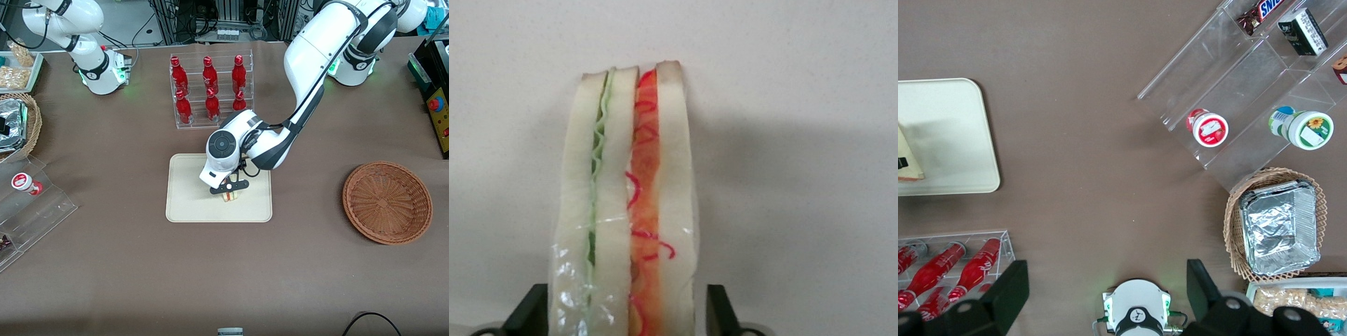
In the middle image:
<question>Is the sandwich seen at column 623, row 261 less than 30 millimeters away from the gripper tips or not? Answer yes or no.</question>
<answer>No</answer>
